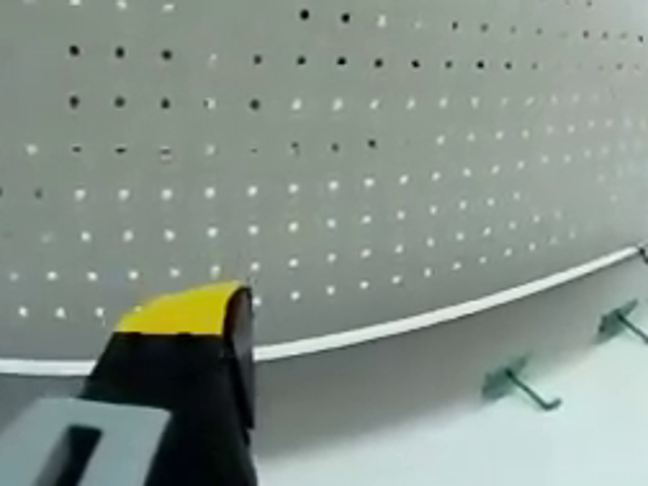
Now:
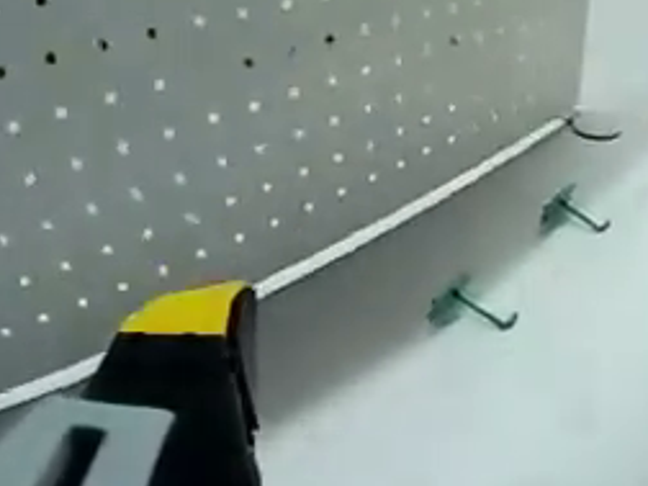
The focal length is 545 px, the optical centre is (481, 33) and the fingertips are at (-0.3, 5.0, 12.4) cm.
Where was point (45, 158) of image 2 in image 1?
[140, 181]
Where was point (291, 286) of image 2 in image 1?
[349, 347]
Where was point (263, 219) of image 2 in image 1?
[322, 285]
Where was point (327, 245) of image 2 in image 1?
[386, 321]
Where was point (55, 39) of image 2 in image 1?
[172, 89]
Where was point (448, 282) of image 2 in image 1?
[504, 364]
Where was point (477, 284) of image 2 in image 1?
[530, 369]
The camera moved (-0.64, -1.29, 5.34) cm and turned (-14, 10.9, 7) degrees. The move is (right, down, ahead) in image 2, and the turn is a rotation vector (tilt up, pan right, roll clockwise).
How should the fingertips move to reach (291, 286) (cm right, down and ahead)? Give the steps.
Same point in image 1: (349, 347)
Lens distortion: too large to triangulate
Depth by eye: about 30.5 cm
Right of the camera: about -12.1 cm
Down from the camera: about 16.1 cm
Offset = (right, down, depth) - fingertips = (-12.1, 16.1, 30.5) - (-0.3, 5.0, 12.4) = (-11.8, 11.1, 18.1) cm
Is that point where the fingertips would close? no
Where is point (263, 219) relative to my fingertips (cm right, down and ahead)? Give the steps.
Same point in image 1: (322, 285)
Lens distortion: too large to triangulate
Depth by eye: about 28.8 cm
Right of the camera: about -12.8 cm
Down from the camera: about 10.9 cm
Offset = (right, down, depth) - fingertips = (-12.8, 10.9, 28.8) - (-0.3, 5.0, 12.4) = (-12.5, 5.9, 16.4) cm
Is that point where the fingertips would close? no
